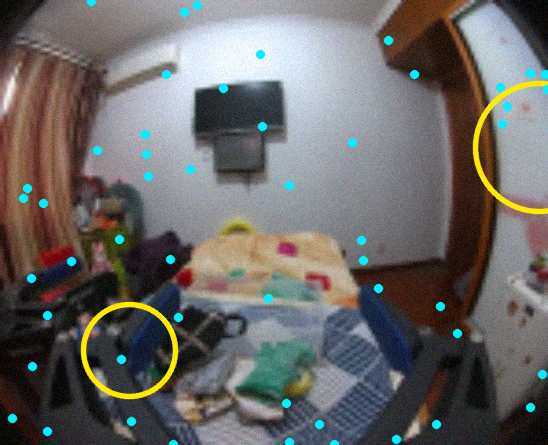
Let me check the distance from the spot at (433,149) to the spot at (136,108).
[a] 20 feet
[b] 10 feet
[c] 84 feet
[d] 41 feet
b
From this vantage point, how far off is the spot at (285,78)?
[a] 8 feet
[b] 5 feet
b
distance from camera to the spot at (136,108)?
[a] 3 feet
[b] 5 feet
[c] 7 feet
b
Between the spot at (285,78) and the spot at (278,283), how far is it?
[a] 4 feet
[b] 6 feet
b
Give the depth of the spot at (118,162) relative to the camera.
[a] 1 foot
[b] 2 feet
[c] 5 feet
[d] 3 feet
c
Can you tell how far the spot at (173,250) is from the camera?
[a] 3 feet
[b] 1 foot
a
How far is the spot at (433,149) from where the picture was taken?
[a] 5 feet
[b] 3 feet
a
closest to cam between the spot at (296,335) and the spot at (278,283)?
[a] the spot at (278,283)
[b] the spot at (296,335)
b
